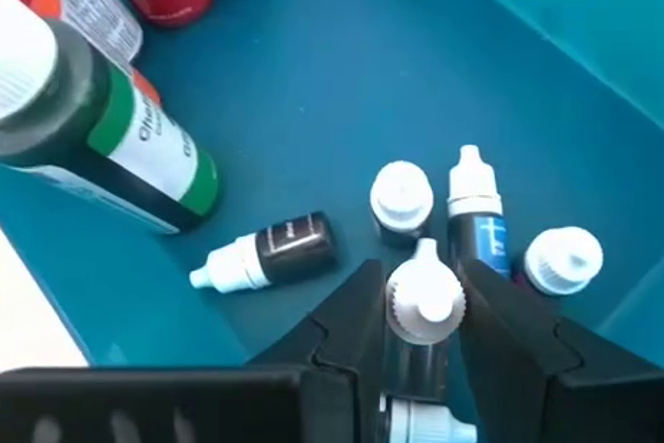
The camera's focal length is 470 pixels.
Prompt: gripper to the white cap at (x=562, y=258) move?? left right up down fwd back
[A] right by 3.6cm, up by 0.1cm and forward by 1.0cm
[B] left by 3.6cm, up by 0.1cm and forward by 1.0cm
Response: A

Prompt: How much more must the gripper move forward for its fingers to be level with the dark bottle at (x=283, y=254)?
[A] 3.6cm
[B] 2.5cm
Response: A

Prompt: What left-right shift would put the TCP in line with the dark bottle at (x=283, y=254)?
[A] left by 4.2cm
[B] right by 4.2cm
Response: A

